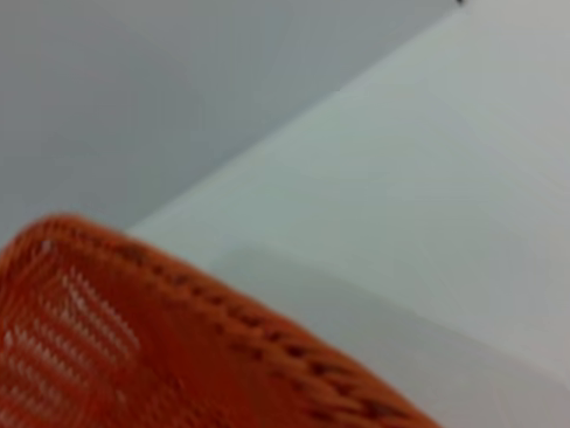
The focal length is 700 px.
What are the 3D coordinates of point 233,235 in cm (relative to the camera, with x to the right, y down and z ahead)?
(-2.9, 1.2, 38.8)

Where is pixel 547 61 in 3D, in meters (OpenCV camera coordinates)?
(0.117, -0.068, 0.321)

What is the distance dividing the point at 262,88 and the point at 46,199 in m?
0.141

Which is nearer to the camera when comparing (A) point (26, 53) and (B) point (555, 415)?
(B) point (555, 415)

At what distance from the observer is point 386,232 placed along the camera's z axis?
326 millimetres

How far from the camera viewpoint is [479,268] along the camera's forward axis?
28.9 cm

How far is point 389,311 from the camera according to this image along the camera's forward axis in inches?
11.93

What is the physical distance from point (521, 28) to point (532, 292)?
137 millimetres

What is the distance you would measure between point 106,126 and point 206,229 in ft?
0.259

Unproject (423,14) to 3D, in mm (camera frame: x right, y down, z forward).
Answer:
(71, -102, 367)

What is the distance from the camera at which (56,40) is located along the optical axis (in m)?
0.338

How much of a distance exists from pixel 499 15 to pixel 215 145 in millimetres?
163

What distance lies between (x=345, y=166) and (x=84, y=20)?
144 millimetres

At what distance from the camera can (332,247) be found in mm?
340

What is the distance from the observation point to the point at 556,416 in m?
0.243

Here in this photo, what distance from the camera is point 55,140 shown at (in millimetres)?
380

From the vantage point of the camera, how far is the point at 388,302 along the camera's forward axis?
1.003 feet

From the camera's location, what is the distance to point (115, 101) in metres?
0.369

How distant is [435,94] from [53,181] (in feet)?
0.702
